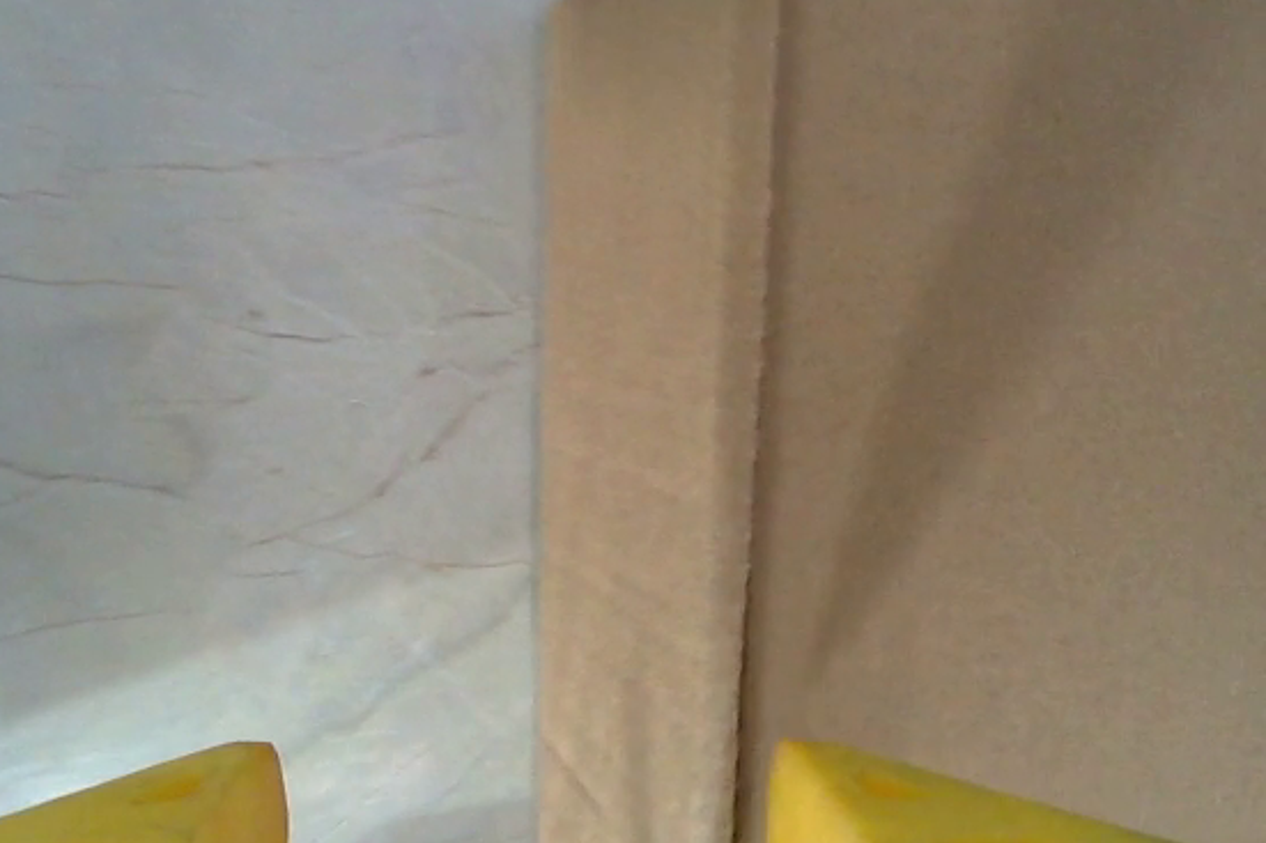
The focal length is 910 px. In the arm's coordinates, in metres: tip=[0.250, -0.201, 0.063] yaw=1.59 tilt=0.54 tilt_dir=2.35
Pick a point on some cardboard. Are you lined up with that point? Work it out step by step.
Cardboard: pixel (1002, 437)
Going straight down, the gripper lands at: (401, 663)
Error right in the image ≈ 0.055 m
Error up in the image ≈ 0.035 m
Image right, in the arm's axes = (cos(yaw), sin(yaw)) = (cos(1.59), sin(1.59)) = (-0.019, 1.000)
Image up, in the arm's axes = (-sin(yaw), cos(yaw)) = (-1.000, -0.019)
Move = error right × image right + error up × image up = 0.055 × (-0.019, 1.000) + 0.035 × (-1.000, -0.019) = (-0.036, 0.054) m
New position = tip + move = (0.250, -0.201) + (-0.036, 0.054) = (0.214, -0.147) m
Distance to move = √((-0.036)² + 0.054²) = 0.065 m
Lined up (within 0.02 m)? 0.065 ≥ 0.02, so no
